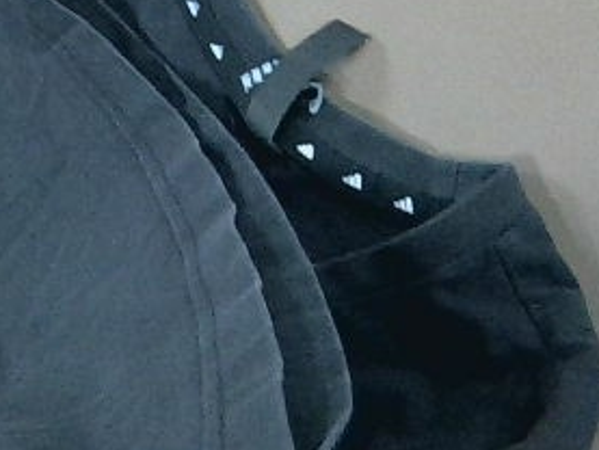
Quick one: depth of the spot at pixel x=256, y=83? Use cm. Reply in plain English.
The spot at pixel x=256, y=83 has a depth from the camera of 35.2 cm.
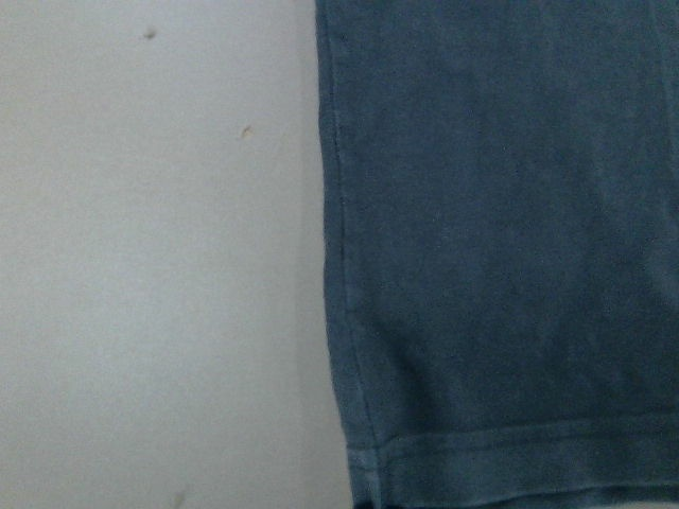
Quick one: depth of the spot at pixel x=219, y=202? Use cm. Reply in plain English.
The spot at pixel x=219, y=202 has a depth from the camera of 17.0 cm.
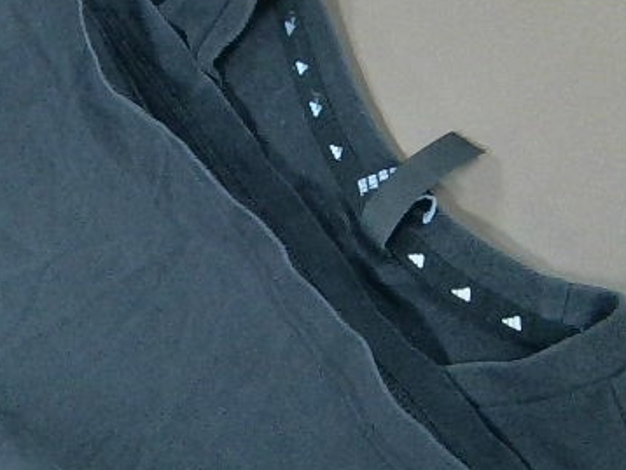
Quick one: depth of the spot at pixel x=371, y=110? Use cm. Reply in plain English.
The spot at pixel x=371, y=110 has a depth from the camera of 31.9 cm.
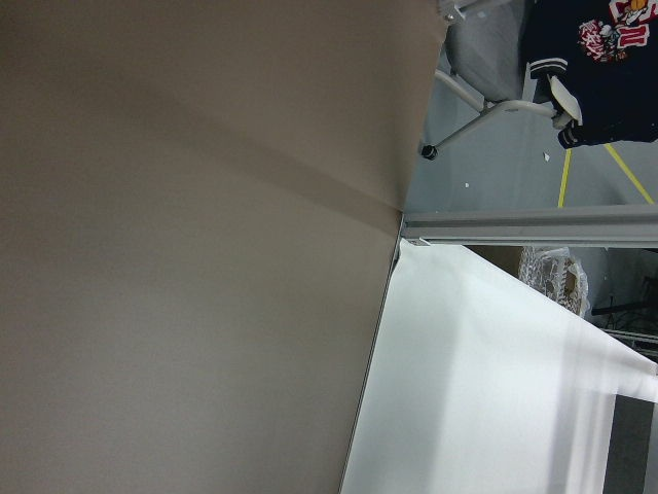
Quick one: depth of the spot at pixel x=556, y=232? Use cm. Reply in plain English.
The spot at pixel x=556, y=232 has a depth from the camera of 45.2 cm.
